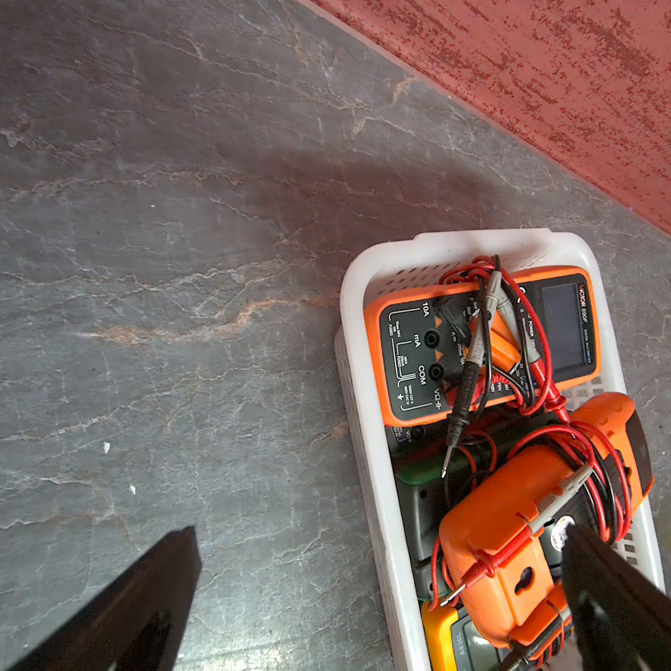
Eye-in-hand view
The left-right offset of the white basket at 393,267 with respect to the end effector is 1.0 cm to the right.
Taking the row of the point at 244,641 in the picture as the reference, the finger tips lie above it.
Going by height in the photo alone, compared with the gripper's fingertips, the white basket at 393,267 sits higher.
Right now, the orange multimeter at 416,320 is 14.2 cm from the gripper tips.
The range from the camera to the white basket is 23.0 cm.
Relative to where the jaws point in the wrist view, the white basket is 1.8 cm up.
